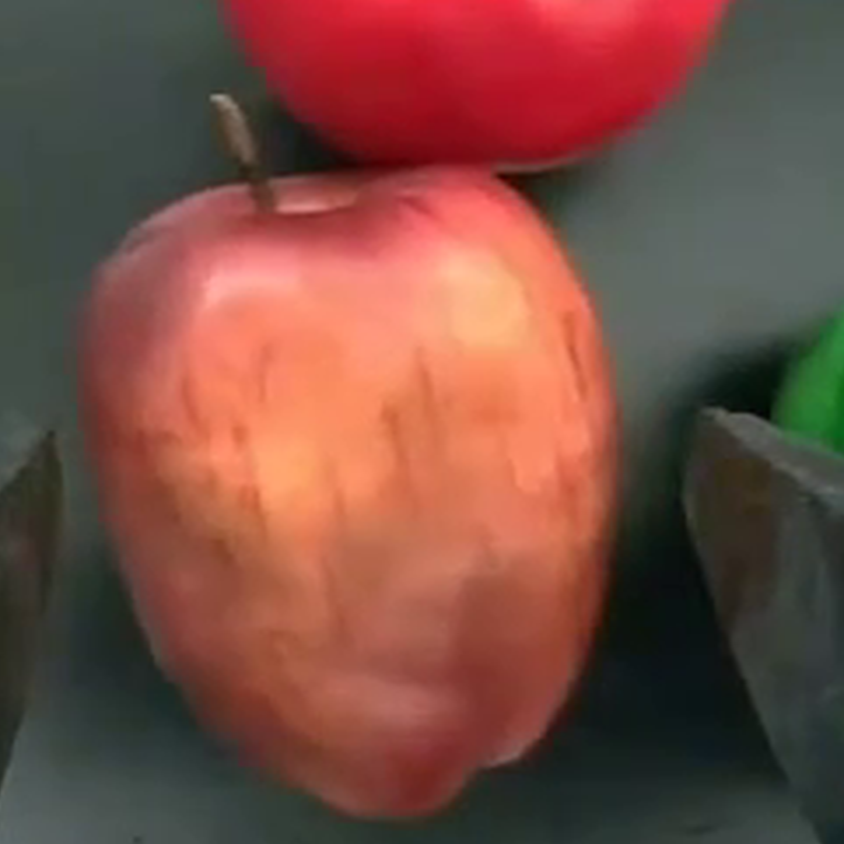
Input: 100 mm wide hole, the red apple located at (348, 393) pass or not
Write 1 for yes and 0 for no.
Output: 1
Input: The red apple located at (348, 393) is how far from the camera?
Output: 114 mm
